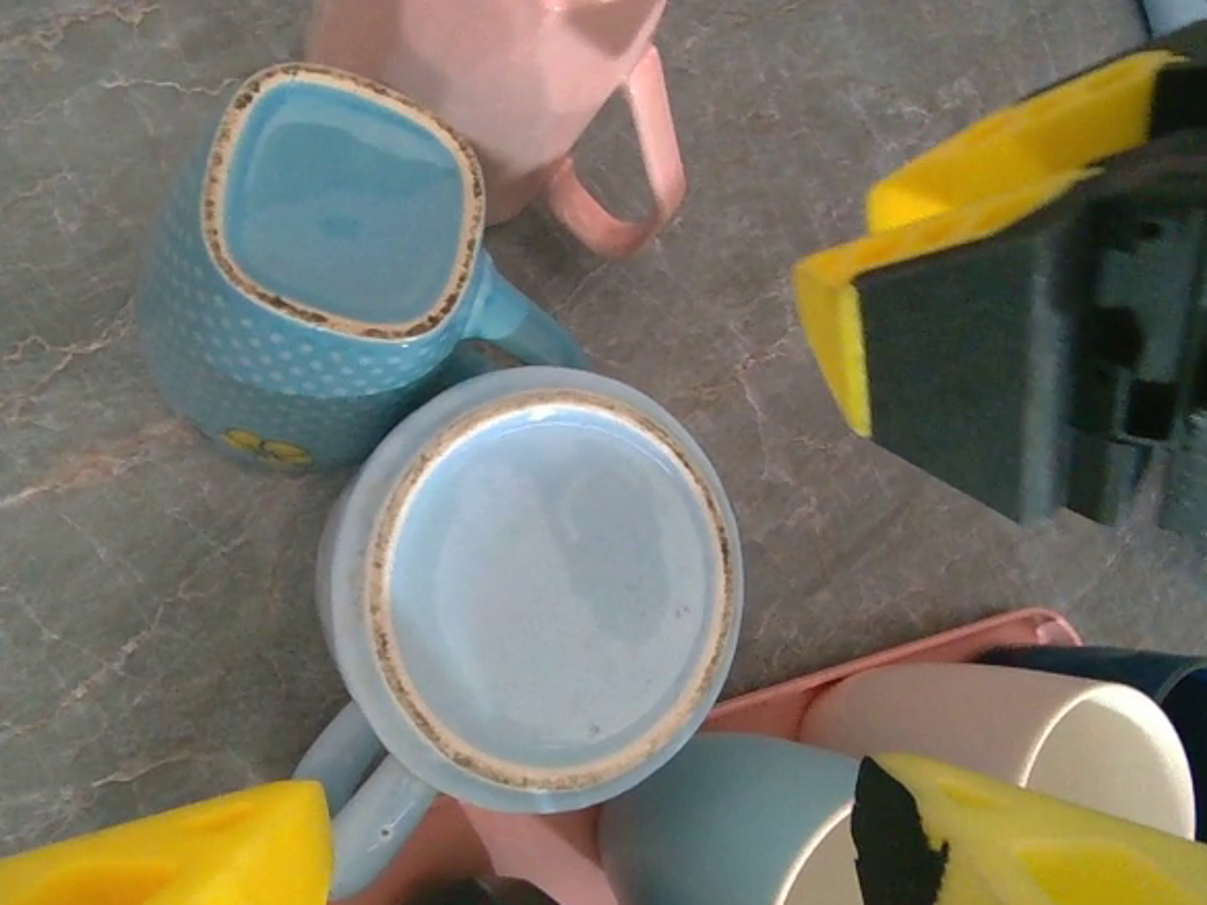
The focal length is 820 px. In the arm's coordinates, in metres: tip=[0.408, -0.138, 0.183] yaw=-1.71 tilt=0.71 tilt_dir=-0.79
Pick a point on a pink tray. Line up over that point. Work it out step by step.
Pink tray: pixel (550, 850)
Spot straight below the gripper: (408, 698)
Error right in the image ≈ 0.068 m
Error up in the image ≈ -0.065 m
Image right, in the arm's axes = (cos(yaw), sin(yaw)) = (cos(-1.71), sin(-1.71)) = (-0.139, -0.990)
Image up, in the arm's axes = (-sin(yaw), cos(yaw)) = (0.990, -0.139)
Move = error right × image right + error up × image up = 0.068 × (-0.139, -0.990) + (-0.065) × (0.990, -0.139) = (-0.074, -0.058) m
Goal = tip + move = (0.408, -0.138) + (-0.074, -0.058) = (0.334, -0.196) m
Distance to move = √((-0.074)² + (-0.058)²) = 0.094 m
Lined up before moving (within 0.02 m)? 0.094 ≥ 0.02, so no
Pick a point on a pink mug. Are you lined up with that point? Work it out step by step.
Pink mug: pixel (517, 71)
Spot straight below the gripper: (408, 698)
Error right in the image ≈ 0.020 m
Error up in the image ≈ 0.137 m
Image right, in the arm's axes = (cos(yaw), sin(yaw)) = (cos(-1.71), sin(-1.71)) = (-0.139, -0.990)
Image up, in the arm's axes = (-sin(yaw), cos(yaw)) = (0.990, -0.139)
Move = error right × image right + error up × image up = 0.020 × (-0.139, -0.990) + 0.137 × (0.990, -0.139) = (0.133, -0.039) m
Goal = tip + move = (0.408, -0.138) + (0.133, -0.039) = (0.541, -0.177) m
Distance to move = √(0.133² + (-0.039)²) = 0.139 m
Lined up (within 0.02 m)? 0.139 ≥ 0.02, so no
